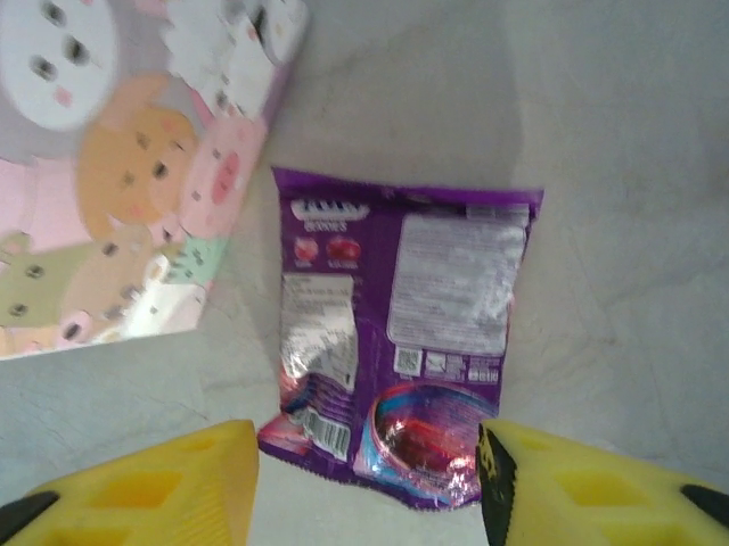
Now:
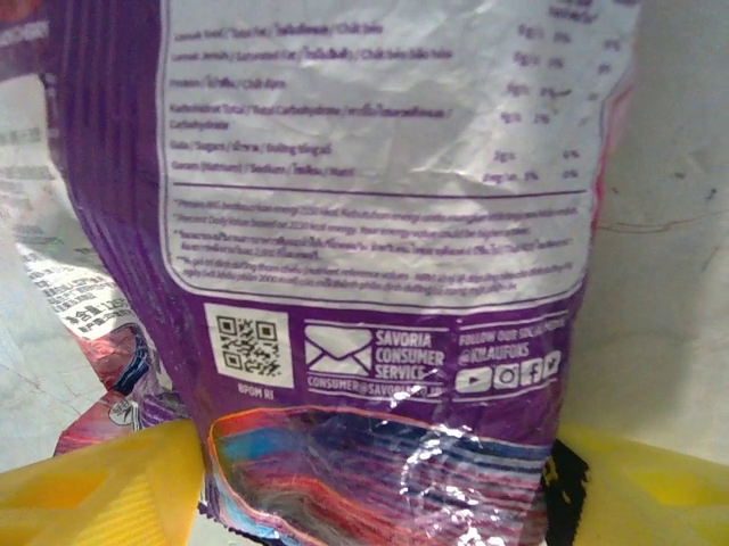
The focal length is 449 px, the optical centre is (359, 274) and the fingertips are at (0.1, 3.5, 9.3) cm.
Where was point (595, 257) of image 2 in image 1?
[508, 348]
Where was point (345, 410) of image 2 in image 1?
[434, 384]
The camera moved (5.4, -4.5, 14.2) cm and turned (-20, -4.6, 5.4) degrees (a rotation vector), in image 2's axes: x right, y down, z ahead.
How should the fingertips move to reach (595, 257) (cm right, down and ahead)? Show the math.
Same point in image 1: (508, 348)
Lens distortion: small
Without the rotation = (508, 348) rotated by (20, 4.6, -5.4) degrees = (550, 173)
Shift in y = 173 − 257 = -84 px
Pixels from centre = 173 − 274 = -101 px
Depth = (focal length × move down − pixels from centre × move ahead) / shift = (449 × (-4.5) − (-101) × 14.2) / (-84) = (-2020.5 − (-1434.2)) / (-84) = -586.3 / (-84) = 7.0 cm
Right of the camera = (x − centre x) × depth / focal length = (595 − 359) × 7.0 / 449 = 3.7 cm
Down from the camera = (y − centre y) × depth / focal length = (257 − 274) × 7.0 / 449 = -0.3 cm
Offset = (right, down, depth) − fingertips = (3.7, -0.3, 7.0) − (0.1, 3.5, 9.3) = (3.6, -3.8, -2.3) cm
Would closing now pinch that exact spot? no
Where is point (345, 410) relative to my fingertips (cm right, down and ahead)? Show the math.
Same point in image 1: (434, 384)
Lens distortion: small
Without the rotation = (434, 384) rotated by (20, 4.6, -5.4) degrees = (473, 216)
Shift in y = 216 − 410 = -194 px
Pixels from centre = 216 − 274 = -58 px
Depth = (focal length × move down − pixels from centre × move ahead) / shift = (449 × (-4.5) − (-58) × 14.2) / (-194) = (-2020.5 − (-823.6)) / (-194) = -1196.9 / (-194) = 6.2 cm
Right of the camera = (x − centre x) × depth / focal length = (345 − 359) × 6.2 / 449 = -0.2 cm
Down from the camera = (y − centre y) × depth / focal length = (410 − 274) × 6.2 / 449 = 1.9 cm
Offset = (right, down, depth) − fingertips = (-0.2, 1.9, 6.2) − (0.1, 3.5, 9.3) = (-0.3, -1.6, -3.1) cm
Would closing now pinch that exact spot? no
